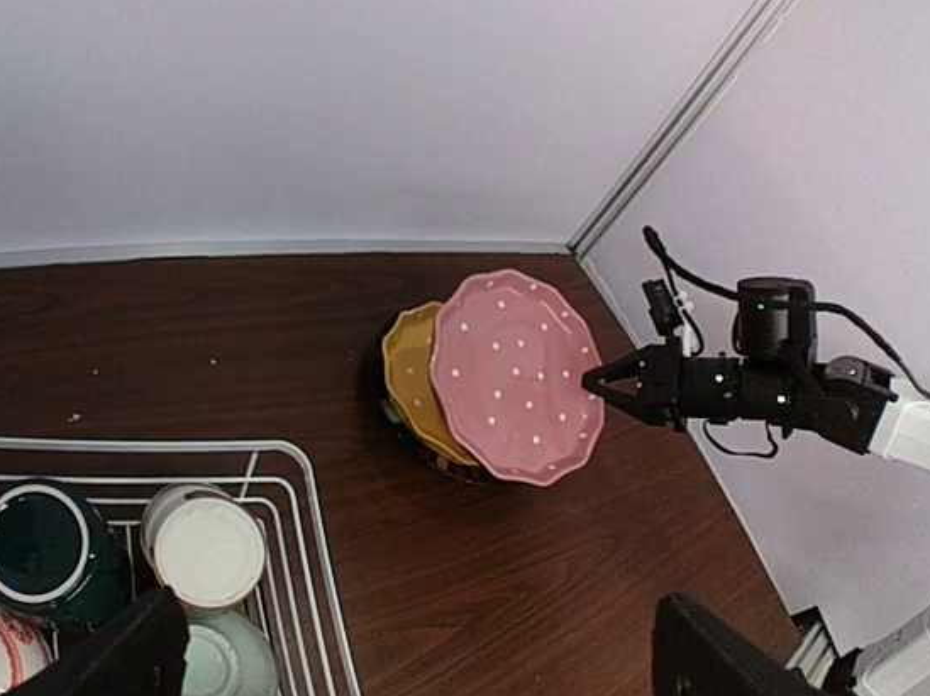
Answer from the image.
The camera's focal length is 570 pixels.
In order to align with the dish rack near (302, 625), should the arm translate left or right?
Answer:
The answer is left.
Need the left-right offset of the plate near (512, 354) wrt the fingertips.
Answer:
Best guess: 8.7 centimetres to the right.
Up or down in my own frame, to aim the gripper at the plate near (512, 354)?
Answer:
To aim directly at the plate near (512, 354), the end effector must shift, in its own frame, down.
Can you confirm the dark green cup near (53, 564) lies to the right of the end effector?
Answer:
No.
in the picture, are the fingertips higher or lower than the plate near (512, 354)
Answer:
In the picture, the fingertips appear lower than the plate near (512, 354).
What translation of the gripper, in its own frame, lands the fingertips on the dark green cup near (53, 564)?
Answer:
Go 19.7 centimetres to the left, 12.9 centimetres down and 11.2 centimetres forward.
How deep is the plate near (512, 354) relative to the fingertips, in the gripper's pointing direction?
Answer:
Still 40.9 centimetres.
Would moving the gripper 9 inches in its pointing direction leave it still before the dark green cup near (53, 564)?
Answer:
No.
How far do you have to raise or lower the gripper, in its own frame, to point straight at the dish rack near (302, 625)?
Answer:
The up/down move of the end effector in its own frame that lines it up with the dish rack near (302, 625) is 27.6 centimetres down.
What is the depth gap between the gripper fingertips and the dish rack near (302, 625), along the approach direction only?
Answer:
I'd say 20.3 centimetres.
